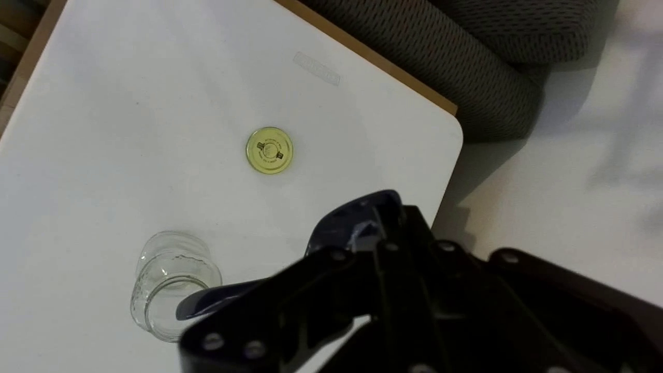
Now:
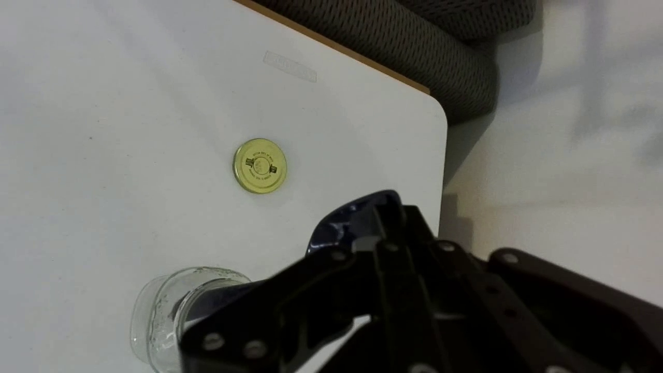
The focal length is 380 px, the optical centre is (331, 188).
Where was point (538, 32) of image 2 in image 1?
[593, 69]
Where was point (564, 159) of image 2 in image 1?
[576, 201]
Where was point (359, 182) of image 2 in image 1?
[357, 181]
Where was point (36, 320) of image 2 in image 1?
[74, 232]
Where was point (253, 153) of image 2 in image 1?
[265, 138]
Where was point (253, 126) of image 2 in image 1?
[271, 115]
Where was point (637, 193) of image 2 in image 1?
[631, 252]
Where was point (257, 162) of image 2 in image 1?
[267, 147]
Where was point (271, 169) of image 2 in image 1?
[278, 154]
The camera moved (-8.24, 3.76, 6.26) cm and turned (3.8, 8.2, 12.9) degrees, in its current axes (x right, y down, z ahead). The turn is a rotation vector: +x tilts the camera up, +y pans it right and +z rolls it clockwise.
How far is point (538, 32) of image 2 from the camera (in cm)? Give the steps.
Match in image 1: (593, 69)
Lens distortion: small
With the camera's turn undone = (593, 69) rotated by (-3.8, -8.2, -12.9) degrees = (489, 60)
Shift in x = 489 − 538 = -49 px
Pixels from centre = 489 − 331 = 158 px
Depth = (focal length × move right − pixels from centre × move ahead) / shift = (380 × (-8.24) − 158 × 6.26) / (-49) = (-3131.2 − 989.08) / (-49) = -4120.28 / (-49) = 84.1 cm
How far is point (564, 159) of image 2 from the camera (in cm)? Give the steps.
Match in image 1: (576, 201)
Lens distortion: small
With the camera's turn undone = (576, 201) rotated by (-3.8, -8.2, -12.9) degrees = (505, 179)
Shift in x = 505 − 564 = -59 px
Pixels from centre = 505 − 331 = 174 px
Depth = (focal length × move right − pixels from centre × move ahead) / shift = (380 × (-8.24) − 174 × 6.26) / (-59) = (-3131.2 − 1089.24) / (-59) = -4220.44 / (-59) = 71.5 cm
